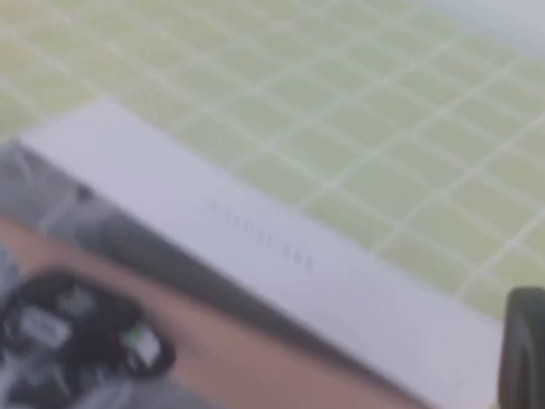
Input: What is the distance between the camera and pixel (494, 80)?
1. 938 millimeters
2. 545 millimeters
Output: 2
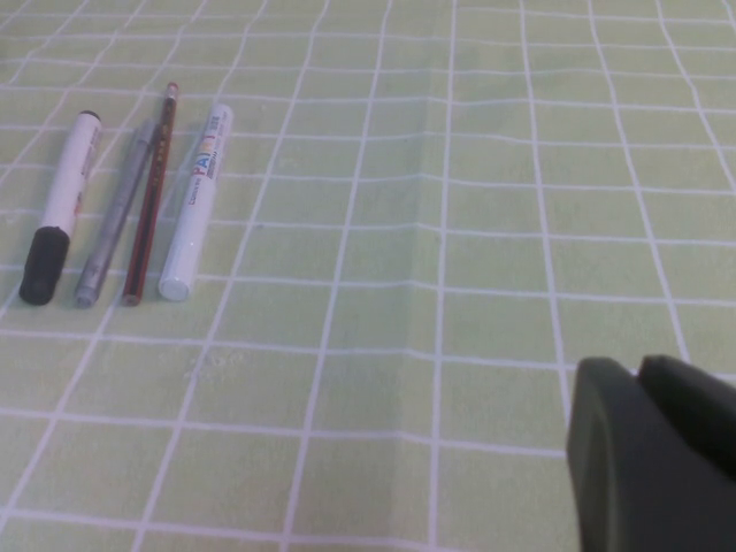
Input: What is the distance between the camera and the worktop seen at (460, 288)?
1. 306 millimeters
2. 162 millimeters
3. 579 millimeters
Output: 1
